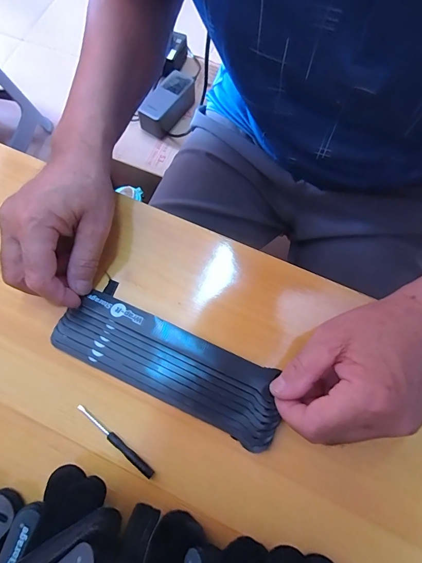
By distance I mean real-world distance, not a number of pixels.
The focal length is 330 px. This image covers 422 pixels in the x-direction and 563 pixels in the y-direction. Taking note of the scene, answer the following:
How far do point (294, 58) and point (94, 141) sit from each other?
0.17 metres

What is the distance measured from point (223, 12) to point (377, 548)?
405 mm

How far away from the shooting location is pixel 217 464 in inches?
10.02

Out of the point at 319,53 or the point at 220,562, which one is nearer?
the point at 220,562

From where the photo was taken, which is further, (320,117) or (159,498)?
(320,117)

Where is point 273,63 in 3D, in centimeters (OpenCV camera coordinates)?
(4.9, -17.3, 25.9)

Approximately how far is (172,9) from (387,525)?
0.50m

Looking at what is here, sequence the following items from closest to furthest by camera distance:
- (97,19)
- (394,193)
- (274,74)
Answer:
(274,74) < (97,19) < (394,193)

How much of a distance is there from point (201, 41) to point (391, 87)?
2.058ft

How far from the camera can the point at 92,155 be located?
27.3 cm

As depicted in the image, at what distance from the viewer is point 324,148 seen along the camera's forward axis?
12.72 inches

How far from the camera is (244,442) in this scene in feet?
0.85

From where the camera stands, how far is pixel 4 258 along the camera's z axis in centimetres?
25.5

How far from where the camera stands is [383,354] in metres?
0.21

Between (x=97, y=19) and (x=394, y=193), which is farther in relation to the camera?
(x=394, y=193)

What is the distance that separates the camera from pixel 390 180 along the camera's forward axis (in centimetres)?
36.5

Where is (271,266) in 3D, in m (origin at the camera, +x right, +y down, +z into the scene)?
(0.104, -0.025, 0.561)

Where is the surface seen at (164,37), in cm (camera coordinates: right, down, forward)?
(-4.8, -25.2, 33.8)

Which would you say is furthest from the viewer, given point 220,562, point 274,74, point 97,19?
point 97,19

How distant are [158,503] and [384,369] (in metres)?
0.19

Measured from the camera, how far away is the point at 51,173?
0.26 m

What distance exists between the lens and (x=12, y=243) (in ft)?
0.83

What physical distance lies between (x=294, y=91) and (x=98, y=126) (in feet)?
0.56
